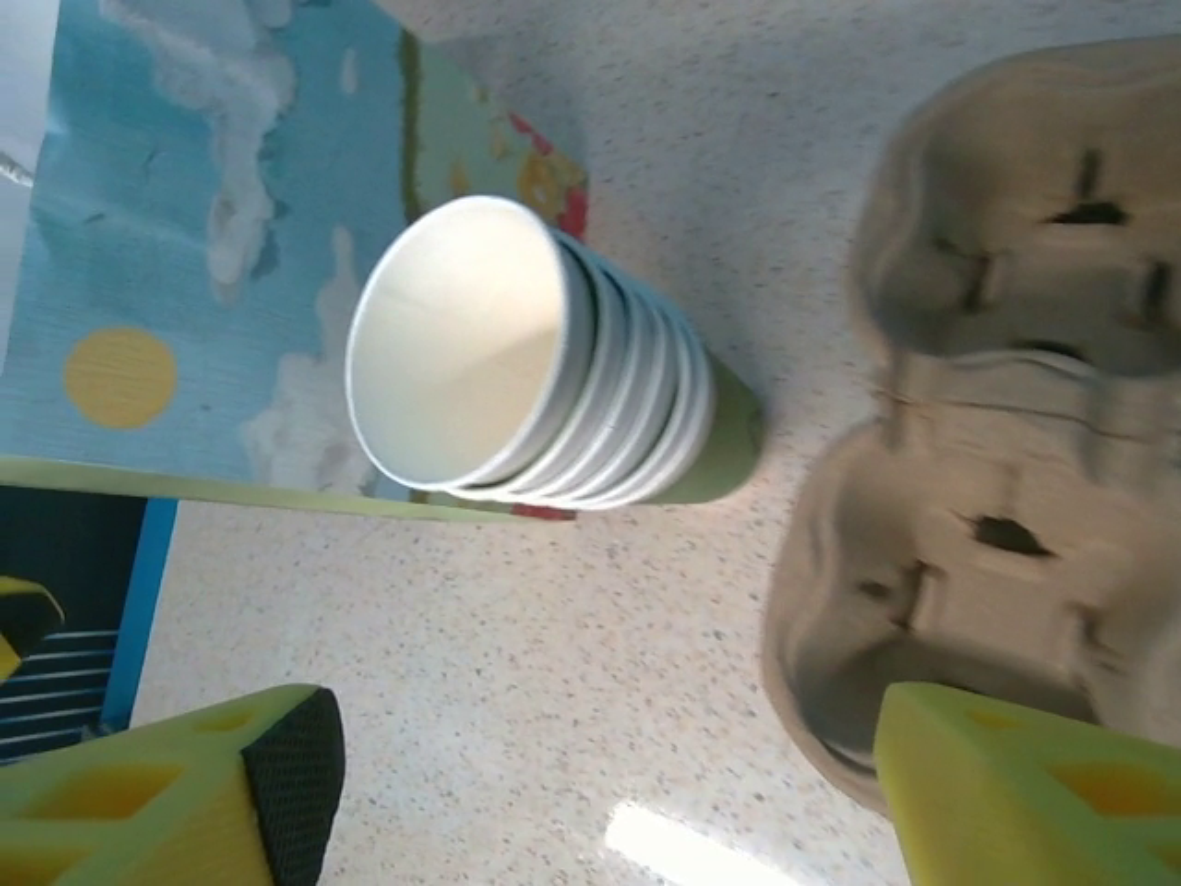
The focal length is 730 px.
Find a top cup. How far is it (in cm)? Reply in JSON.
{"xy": [473, 322], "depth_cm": 24.9}
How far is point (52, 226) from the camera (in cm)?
20.0
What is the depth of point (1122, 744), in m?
0.07
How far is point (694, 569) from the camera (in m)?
0.36
